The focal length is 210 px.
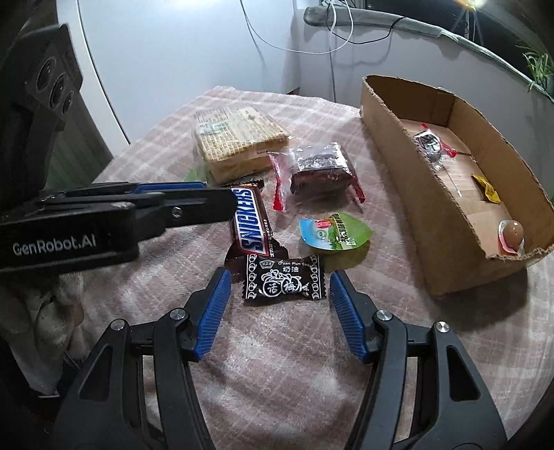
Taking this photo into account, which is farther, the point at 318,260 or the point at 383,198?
the point at 383,198

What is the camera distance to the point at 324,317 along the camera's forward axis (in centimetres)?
11.3

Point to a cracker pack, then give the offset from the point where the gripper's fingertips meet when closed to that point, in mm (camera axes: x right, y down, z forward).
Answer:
(239, 138), offset (-36, -109, 53)

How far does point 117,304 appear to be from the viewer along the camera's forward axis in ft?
0.404

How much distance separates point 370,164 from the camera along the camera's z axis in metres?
0.192

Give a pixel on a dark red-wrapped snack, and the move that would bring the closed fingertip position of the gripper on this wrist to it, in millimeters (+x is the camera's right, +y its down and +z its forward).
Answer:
[322, 166], offset (31, -74, 19)

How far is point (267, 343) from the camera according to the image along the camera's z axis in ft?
0.351

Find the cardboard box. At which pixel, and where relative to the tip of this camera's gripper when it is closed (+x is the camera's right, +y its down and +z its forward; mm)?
[416,152], offset (88, -79, -17)

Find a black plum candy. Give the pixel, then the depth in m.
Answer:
(284,282), 0.119 m

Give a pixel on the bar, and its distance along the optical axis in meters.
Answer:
(251, 222), 0.137 meters

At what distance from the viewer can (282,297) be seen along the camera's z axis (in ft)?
0.406

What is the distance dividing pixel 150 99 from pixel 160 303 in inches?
13.91

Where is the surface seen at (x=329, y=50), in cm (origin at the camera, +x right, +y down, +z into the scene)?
(16.2, -53.6, 50.9)

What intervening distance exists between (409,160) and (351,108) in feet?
0.631

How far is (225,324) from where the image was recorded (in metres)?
0.116

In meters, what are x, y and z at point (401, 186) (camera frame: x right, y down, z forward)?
(0.101, -0.026, 0.152)

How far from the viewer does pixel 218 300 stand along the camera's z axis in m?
0.095

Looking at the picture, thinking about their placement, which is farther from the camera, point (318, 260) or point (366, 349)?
point (318, 260)

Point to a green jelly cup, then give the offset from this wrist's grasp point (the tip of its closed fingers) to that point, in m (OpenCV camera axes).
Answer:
(334, 230), offset (0.034, -0.029, 0.000)

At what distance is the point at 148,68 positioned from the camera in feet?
0.824

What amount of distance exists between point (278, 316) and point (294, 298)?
0.048ft

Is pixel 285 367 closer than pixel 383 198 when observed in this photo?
Yes

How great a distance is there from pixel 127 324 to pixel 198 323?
0.103 feet
